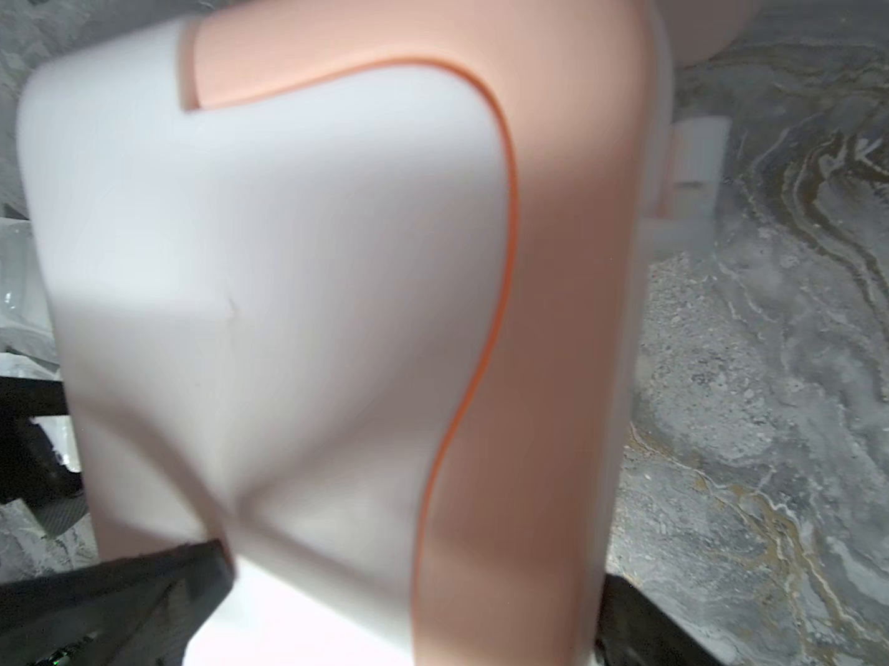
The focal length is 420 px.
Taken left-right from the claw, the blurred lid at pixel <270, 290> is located 24 mm left.
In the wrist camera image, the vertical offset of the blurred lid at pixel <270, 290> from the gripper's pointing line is 65 mm up.
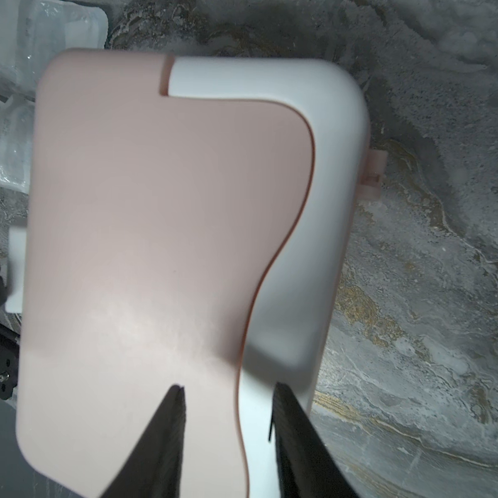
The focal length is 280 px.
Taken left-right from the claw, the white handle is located 34 mm right.
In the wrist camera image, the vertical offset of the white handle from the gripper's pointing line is 64 mm up.
